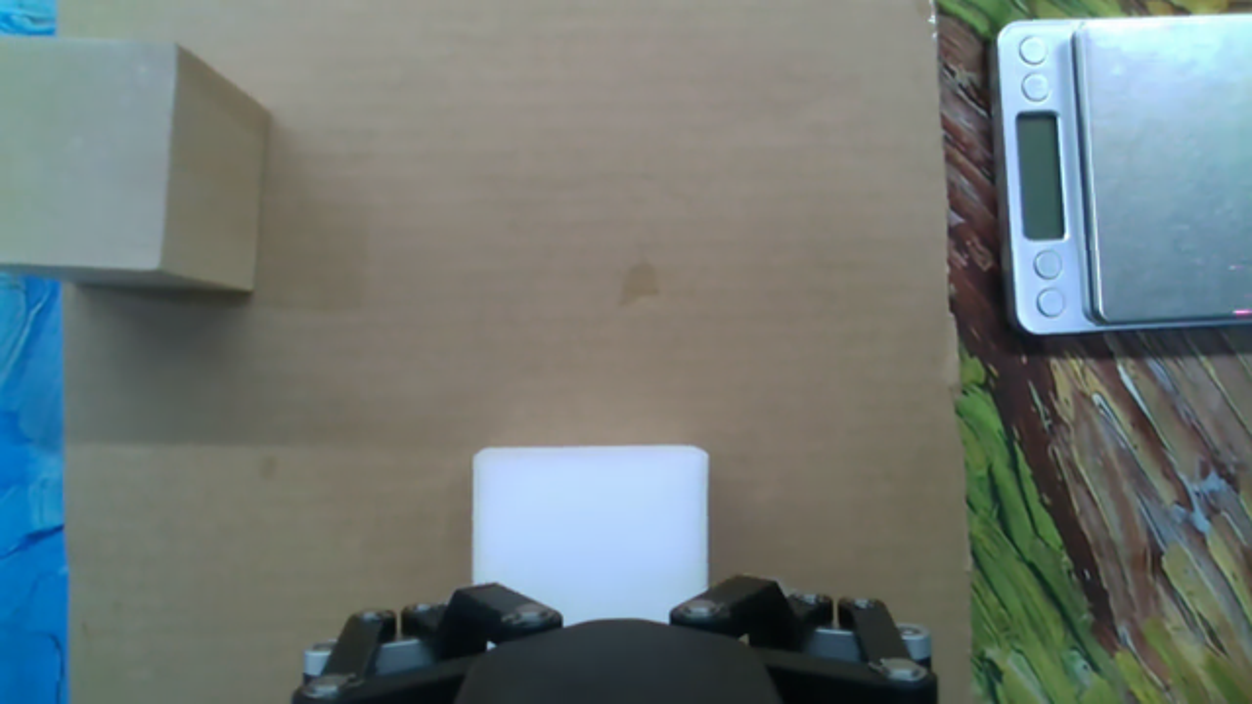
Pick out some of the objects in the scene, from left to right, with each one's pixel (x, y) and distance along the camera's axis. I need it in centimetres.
beige cardboard box: [124, 163]; 22.2 cm
white rectangular block: [591, 532]; 25.7 cm
beige cardboard box: [718, 227]; 29.1 cm
silver digital scale: [1123, 147]; 29.4 cm

